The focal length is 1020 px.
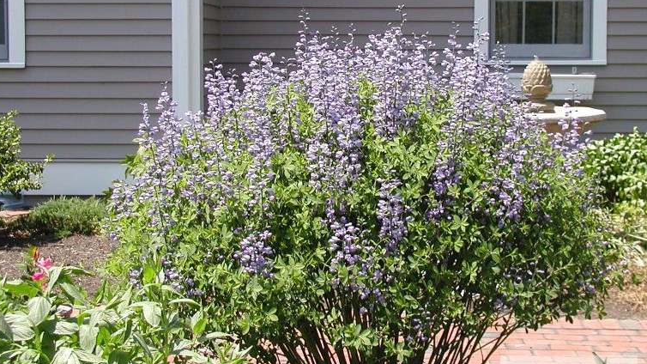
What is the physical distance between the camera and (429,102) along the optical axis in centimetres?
364

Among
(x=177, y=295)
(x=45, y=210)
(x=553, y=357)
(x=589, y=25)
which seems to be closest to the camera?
(x=177, y=295)

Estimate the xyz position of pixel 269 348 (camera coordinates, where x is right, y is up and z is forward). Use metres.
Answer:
(-0.19, -0.58, 3.59)

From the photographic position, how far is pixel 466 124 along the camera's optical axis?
11.6 ft

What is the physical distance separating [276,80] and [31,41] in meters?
5.37

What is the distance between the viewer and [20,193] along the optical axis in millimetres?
8185

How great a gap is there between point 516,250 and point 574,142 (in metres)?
0.64

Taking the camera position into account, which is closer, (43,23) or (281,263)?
(281,263)

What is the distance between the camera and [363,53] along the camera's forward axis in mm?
3921

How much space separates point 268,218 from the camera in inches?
132

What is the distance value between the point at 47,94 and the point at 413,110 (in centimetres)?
566

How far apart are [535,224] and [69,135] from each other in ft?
19.2

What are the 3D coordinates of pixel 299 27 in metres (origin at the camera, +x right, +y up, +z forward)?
(-0.22, 1.41, 9.22)

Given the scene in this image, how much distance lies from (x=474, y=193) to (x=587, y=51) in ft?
20.8

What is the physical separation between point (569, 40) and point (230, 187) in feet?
21.8

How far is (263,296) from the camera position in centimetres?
327

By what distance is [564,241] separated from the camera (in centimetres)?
349

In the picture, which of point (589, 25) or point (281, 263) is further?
point (589, 25)

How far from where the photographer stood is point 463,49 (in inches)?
347

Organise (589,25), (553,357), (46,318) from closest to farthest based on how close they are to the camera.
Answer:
(46,318), (553,357), (589,25)

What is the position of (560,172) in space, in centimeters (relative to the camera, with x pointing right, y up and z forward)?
(85, 3, 360)

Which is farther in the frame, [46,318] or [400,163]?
[400,163]

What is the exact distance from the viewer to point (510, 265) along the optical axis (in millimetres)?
3426
